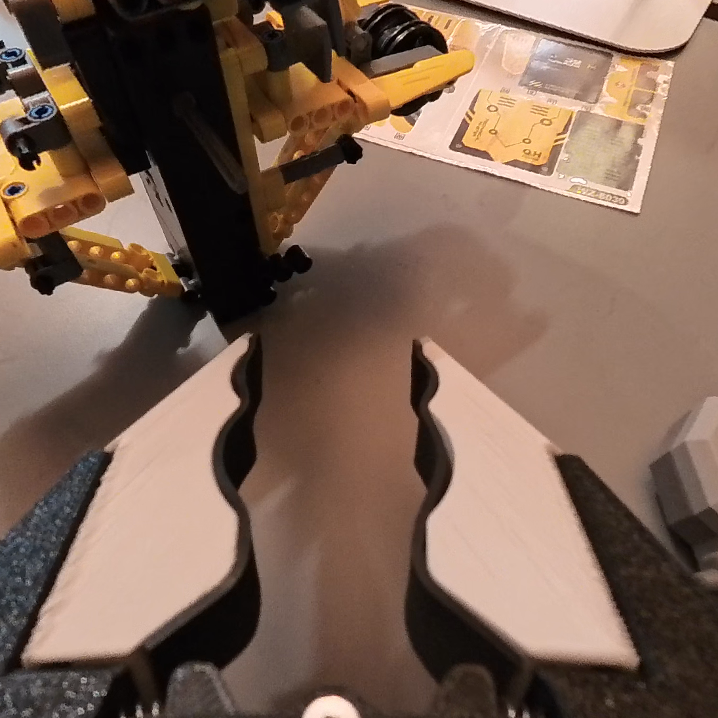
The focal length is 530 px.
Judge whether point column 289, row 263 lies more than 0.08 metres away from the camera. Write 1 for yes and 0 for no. 1
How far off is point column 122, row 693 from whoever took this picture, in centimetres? 5.6 centimetres
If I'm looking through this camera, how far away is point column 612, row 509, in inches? 3.2 inches
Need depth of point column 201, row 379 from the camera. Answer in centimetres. 11.2 centimetres
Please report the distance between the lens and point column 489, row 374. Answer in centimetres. 20.1 centimetres
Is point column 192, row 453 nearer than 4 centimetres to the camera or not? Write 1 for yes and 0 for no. 0
